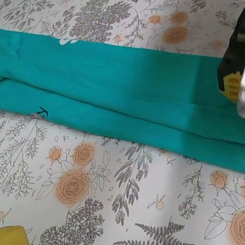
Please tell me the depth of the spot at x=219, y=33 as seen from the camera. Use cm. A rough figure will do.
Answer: 38
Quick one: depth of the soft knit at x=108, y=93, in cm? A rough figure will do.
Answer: 37
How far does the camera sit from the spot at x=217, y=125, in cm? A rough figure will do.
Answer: 29
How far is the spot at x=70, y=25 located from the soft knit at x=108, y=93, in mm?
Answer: 199
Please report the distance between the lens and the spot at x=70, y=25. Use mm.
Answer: 503
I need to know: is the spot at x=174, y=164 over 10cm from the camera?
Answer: Yes
